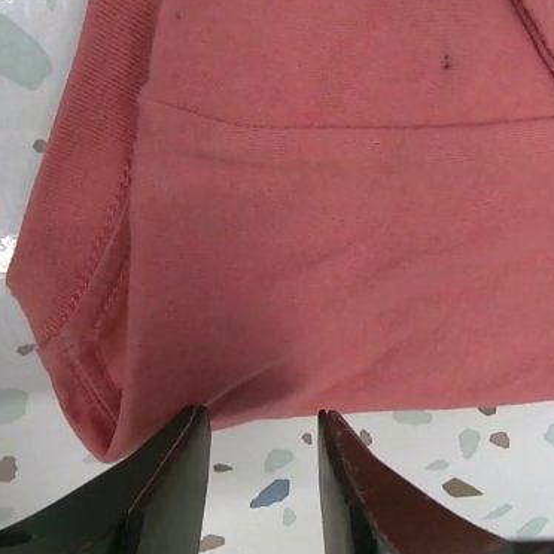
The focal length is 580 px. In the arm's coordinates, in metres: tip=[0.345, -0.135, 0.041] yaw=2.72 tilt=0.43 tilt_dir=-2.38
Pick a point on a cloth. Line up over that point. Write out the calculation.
Cloth: at (346, 185)
Going straight down, the gripper lands at: (253, 382)
Gap right in the image ≈ 0.025 m
Gap up in the image ≈ 0.054 m
Image right, in the arm's axes = (cos(yaw), sin(yaw)) = (cos(2.72), sin(2.72)) = (-0.912, 0.409)
Image up, in the arm's axes = (-sin(yaw), cos(yaw)) = (-0.409, -0.912)
Move = gap right * image right + gap up * image up = 0.025 * (-0.912, 0.409) + 0.054 * (-0.409, -0.912) = (-0.045, -0.039) m
New position = tip + move = (0.345, -0.135) + (-0.045, -0.039) = (0.300, -0.174) m
Length of the move = sqrt((-0.045)^2 + (-0.039)^2) = 0.060 m
Lined up before moving (within 0.02 m)? 0.060 >= 0.02, so no
